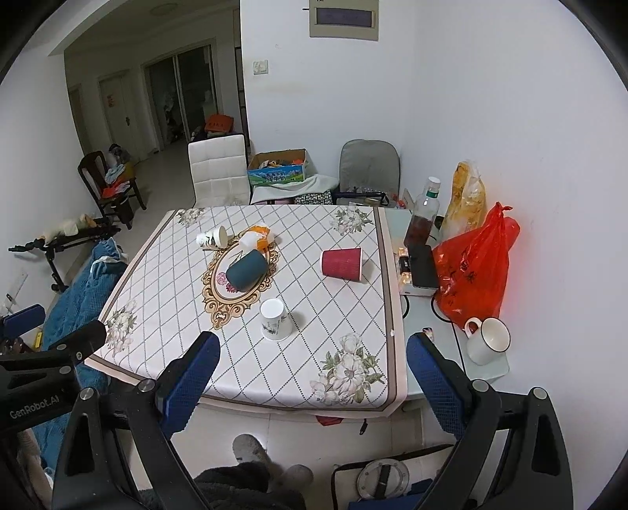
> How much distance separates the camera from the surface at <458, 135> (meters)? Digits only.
0.676
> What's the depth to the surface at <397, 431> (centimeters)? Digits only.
92.2
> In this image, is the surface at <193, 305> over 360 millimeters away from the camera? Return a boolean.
true
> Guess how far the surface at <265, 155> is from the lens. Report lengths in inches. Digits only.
58.4
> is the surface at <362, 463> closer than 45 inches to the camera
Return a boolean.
true
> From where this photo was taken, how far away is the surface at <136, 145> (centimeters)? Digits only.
342.7
